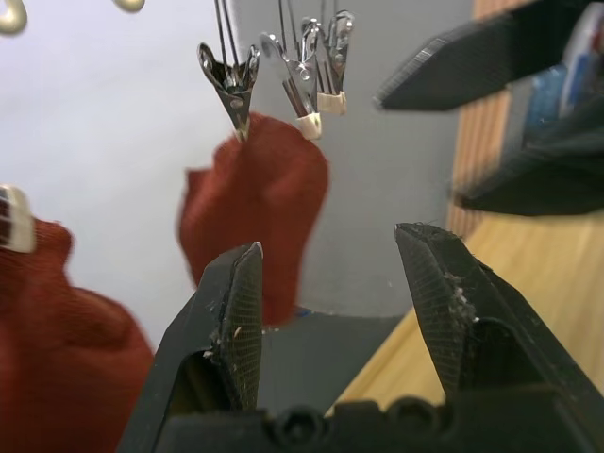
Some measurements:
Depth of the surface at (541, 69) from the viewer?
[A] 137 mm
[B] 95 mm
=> [A] 137 mm
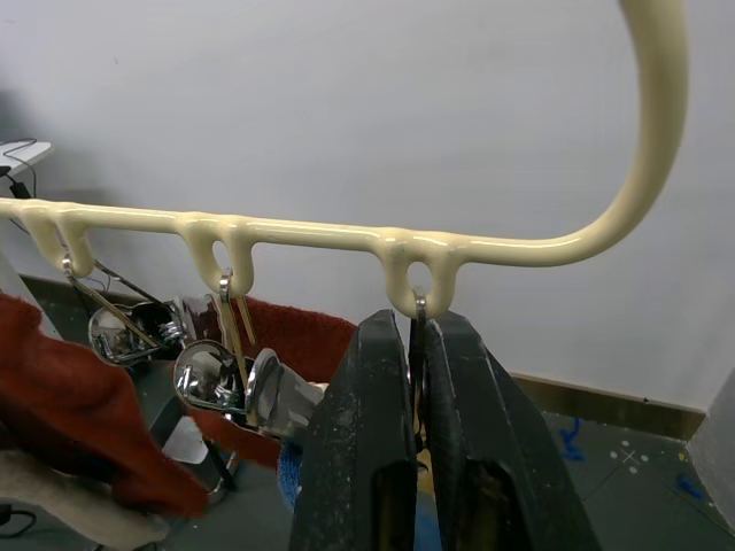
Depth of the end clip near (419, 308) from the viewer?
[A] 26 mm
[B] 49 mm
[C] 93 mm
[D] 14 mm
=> [C] 93 mm
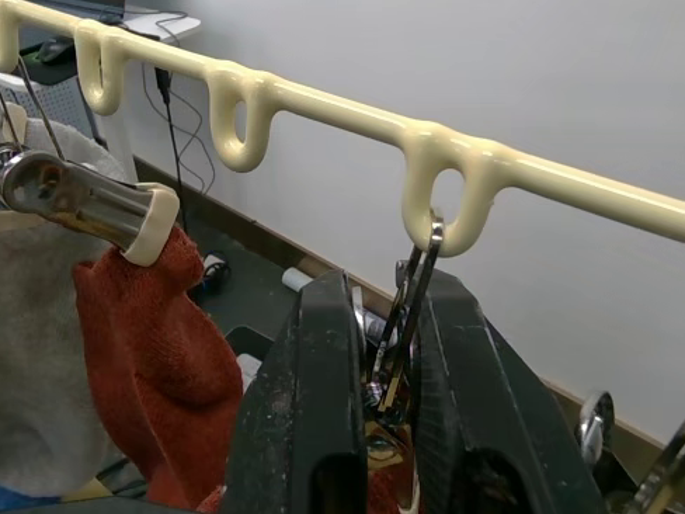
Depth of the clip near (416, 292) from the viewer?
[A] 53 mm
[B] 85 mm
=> [B] 85 mm
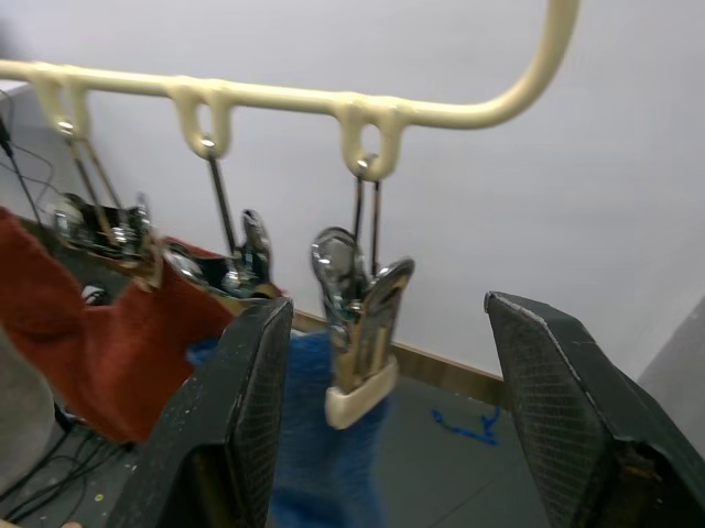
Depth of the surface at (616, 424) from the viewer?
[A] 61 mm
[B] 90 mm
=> [A] 61 mm
